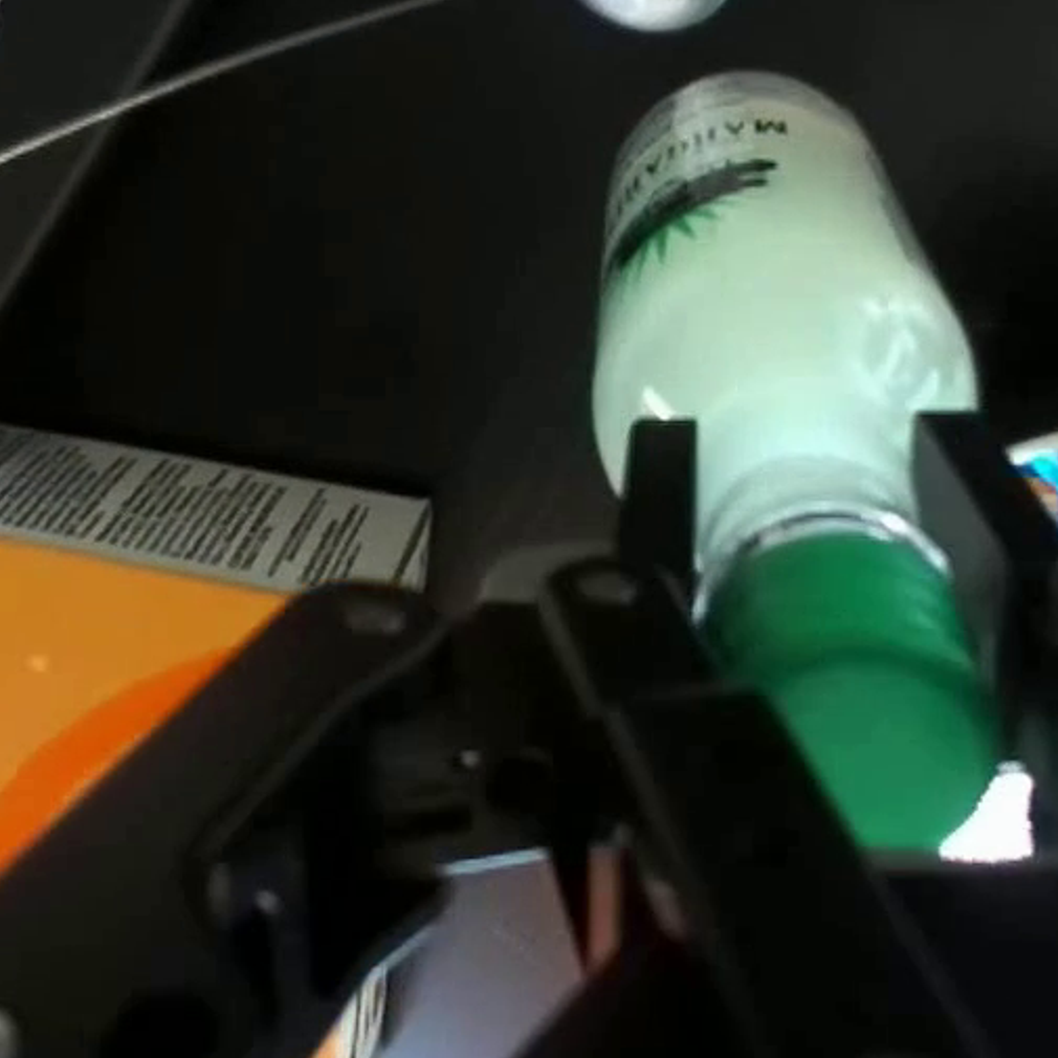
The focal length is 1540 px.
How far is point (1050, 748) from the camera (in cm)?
13.4
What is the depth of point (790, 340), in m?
0.180
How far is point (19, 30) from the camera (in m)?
0.287
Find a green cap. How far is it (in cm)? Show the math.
Location: (830, 616)
Opposite edges: (773, 545), (976, 801)
Apparent size = sqrt((976 - 773)**2 + (801 - 545)**2) = 327 px
True size ~ 2.8 cm
Depth = focal length * true size / apparent size = 1540 * 2.8 / 327 = 13.2 cm
